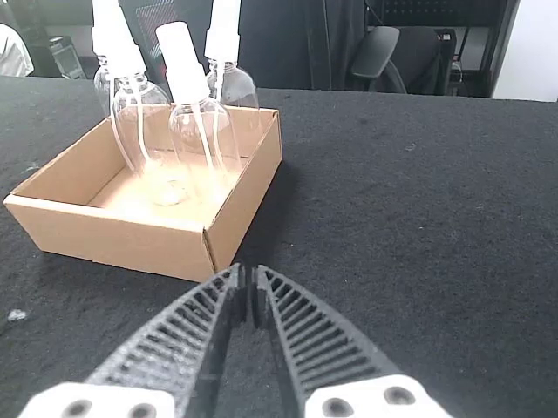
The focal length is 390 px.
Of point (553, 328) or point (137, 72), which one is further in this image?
point (137, 72)

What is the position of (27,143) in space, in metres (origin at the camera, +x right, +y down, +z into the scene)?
(-0.267, -0.066, 0.432)

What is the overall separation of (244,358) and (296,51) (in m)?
0.589

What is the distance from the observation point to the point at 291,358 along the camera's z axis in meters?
0.094

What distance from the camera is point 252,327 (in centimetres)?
22.6

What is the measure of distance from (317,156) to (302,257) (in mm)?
112

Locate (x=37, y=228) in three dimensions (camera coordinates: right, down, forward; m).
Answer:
(-0.165, 0.017, 0.279)

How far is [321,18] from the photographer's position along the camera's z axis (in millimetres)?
651

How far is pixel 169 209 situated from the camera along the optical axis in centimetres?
31.8

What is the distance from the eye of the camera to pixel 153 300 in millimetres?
254

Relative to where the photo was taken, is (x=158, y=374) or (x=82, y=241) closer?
(x=158, y=374)

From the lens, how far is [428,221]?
0.273m

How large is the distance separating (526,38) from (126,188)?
5.309 feet

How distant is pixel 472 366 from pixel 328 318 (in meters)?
0.139

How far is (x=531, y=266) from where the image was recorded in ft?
0.782

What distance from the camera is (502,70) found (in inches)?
60.49

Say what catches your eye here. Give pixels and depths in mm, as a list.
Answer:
- box [132, 235]: 250 mm

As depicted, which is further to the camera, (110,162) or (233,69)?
(110,162)
